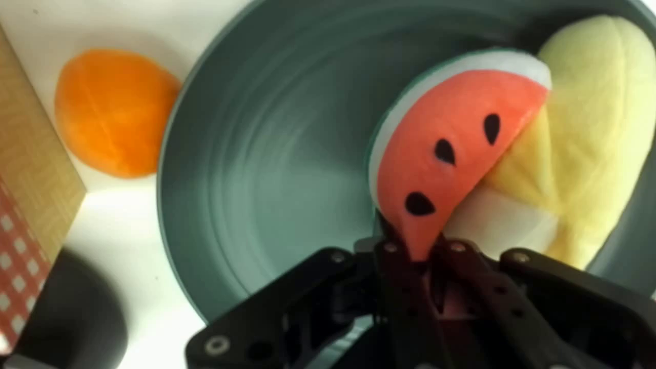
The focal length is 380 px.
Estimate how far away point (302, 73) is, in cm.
18.0
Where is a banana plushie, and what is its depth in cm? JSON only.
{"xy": [599, 118], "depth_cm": 14.5}
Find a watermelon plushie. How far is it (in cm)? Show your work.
Position in the image: (451, 136)
Endpoints: (383, 216), (510, 51)
Size in the image = √((510 - 383)² + (216 - 51)²) = 208 px
Actual size ≈ 7.8 cm
Distance from the camera = focal length × actual size / size in the image = 380 × 7.8 / 208 = 14.2 cm
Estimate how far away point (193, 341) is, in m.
0.087
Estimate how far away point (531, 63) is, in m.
0.142
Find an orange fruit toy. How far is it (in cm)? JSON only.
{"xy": [116, 112], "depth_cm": 15.6}
